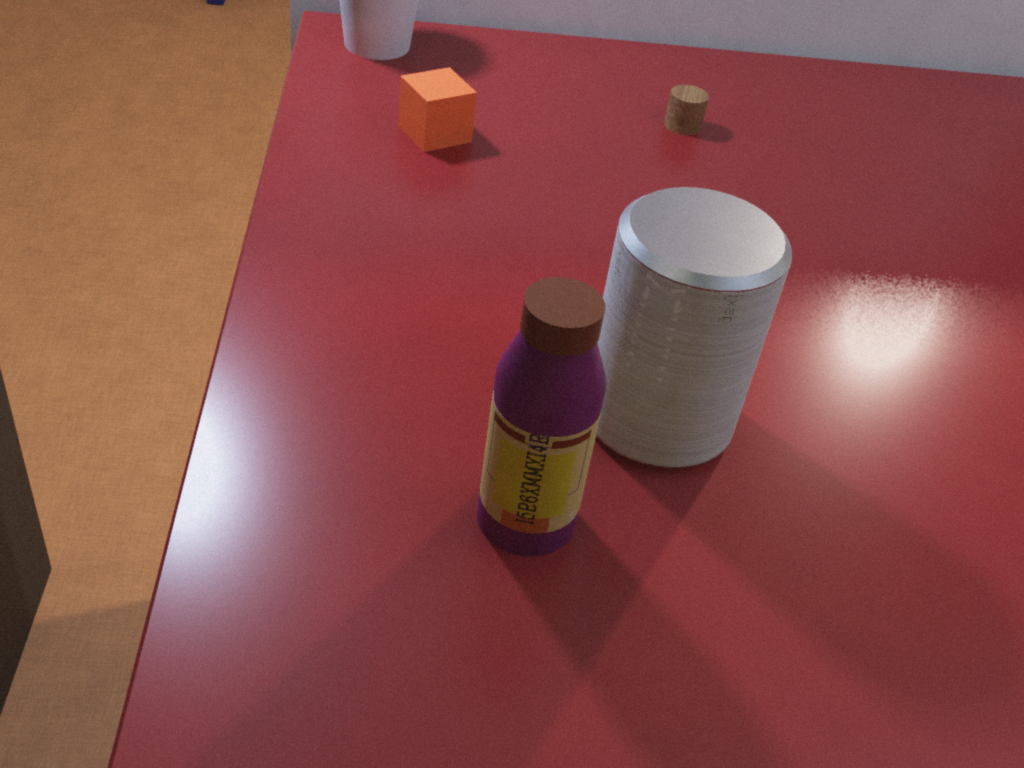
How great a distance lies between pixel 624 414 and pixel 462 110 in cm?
28.4

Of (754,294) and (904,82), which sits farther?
(904,82)

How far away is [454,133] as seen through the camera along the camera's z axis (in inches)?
27.90

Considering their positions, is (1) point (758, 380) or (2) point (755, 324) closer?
(2) point (755, 324)

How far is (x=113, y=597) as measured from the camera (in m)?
1.26

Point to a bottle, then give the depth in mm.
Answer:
(543, 420), 418 mm

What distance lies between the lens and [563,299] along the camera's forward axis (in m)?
0.41

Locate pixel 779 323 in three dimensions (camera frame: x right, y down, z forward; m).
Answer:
(0.146, -0.033, 0.612)

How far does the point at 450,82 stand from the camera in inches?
27.70

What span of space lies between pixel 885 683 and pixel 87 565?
3.484 ft

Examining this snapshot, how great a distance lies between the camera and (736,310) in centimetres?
45.4

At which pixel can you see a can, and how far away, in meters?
(686,322), 0.457 meters

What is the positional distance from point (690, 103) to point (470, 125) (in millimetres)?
150

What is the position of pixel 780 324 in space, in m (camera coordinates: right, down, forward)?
(0.147, -0.032, 0.611)

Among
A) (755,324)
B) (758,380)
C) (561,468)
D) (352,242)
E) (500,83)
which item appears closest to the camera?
(561,468)

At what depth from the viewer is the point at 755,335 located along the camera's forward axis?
1.549 feet

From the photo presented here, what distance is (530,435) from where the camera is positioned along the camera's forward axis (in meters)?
0.42

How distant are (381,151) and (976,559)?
0.42m

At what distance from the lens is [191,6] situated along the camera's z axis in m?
2.40
